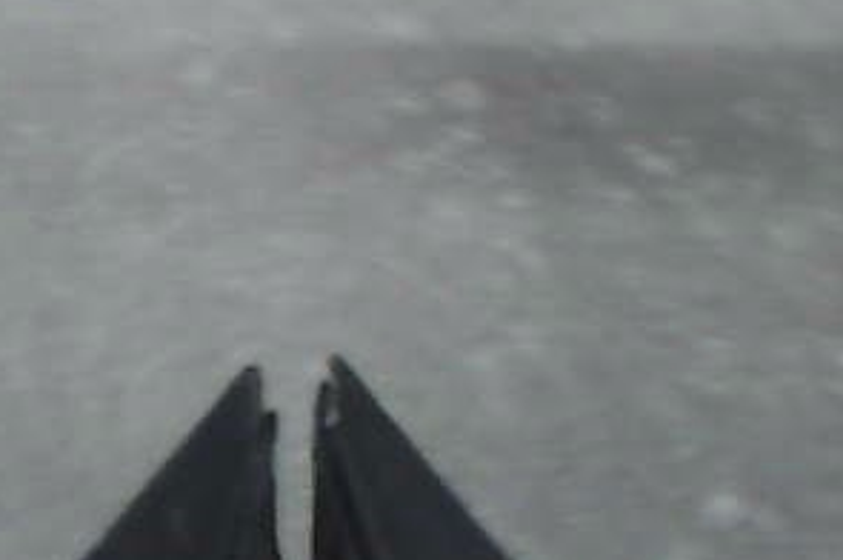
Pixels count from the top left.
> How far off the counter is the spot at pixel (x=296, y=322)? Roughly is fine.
Its height is 0 centimetres.
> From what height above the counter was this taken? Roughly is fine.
The camera is at 21 centimetres.
